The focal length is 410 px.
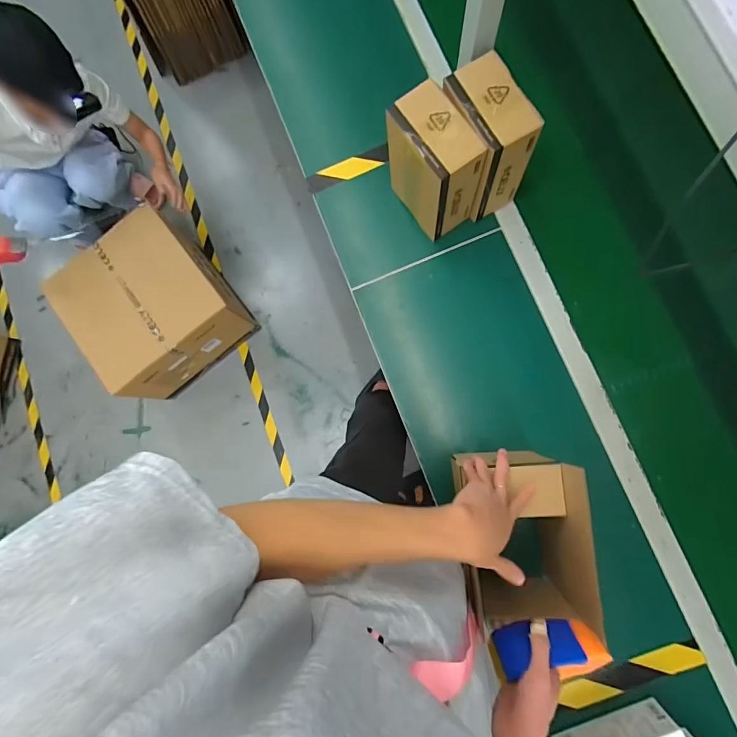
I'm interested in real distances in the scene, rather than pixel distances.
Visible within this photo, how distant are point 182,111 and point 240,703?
216.8cm

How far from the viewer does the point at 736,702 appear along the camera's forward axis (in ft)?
2.10

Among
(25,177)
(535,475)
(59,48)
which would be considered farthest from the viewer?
(25,177)

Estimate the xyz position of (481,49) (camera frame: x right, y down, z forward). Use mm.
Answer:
(170, -481, 624)

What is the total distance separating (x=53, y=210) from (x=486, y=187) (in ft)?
4.84

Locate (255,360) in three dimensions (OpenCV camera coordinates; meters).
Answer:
(-0.432, -0.030, 1.586)

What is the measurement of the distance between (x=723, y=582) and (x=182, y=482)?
39.28 inches

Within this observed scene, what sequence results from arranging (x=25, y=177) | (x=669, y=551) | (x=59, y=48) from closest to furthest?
(x=669, y=551) < (x=59, y=48) < (x=25, y=177)

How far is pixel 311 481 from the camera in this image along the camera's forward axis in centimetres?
56.1

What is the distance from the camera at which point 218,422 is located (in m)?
1.57

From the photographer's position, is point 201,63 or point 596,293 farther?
point 201,63

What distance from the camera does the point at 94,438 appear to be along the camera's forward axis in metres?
1.68

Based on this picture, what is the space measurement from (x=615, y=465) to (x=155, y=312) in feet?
4.18

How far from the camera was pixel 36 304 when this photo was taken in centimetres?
169.8

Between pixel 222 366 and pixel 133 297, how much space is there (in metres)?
0.39

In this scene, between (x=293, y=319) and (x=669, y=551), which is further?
(x=293, y=319)

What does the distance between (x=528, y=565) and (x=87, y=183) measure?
1.64m

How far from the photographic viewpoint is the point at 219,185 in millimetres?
1765

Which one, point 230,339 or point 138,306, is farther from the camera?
point 230,339

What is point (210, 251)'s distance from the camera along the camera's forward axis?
1.67m

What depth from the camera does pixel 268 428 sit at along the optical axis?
5.037 feet

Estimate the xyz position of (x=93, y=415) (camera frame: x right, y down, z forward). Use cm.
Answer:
(-110.9, 18.8, 166.9)

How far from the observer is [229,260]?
5.477ft
